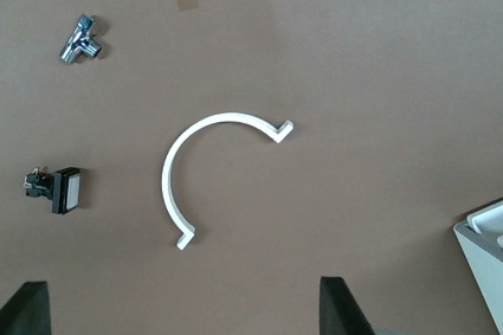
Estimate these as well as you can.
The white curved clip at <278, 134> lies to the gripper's right.
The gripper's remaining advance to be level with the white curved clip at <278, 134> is 37 cm.
